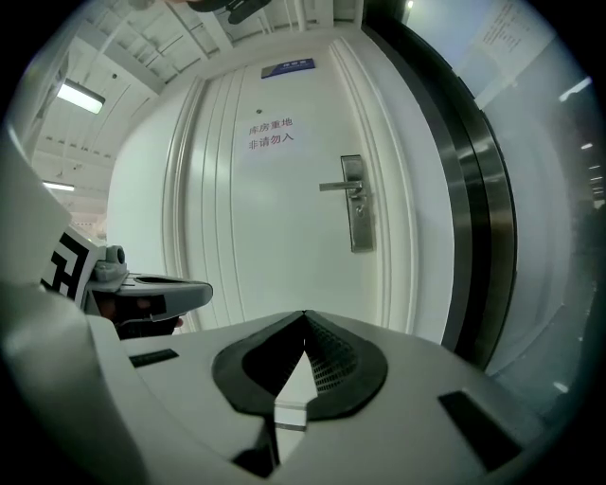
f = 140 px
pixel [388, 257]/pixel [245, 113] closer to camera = pixel [388, 257]
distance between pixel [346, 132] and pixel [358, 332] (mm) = 599
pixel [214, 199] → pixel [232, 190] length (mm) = 94
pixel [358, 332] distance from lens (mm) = 76
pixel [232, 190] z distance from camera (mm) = 508
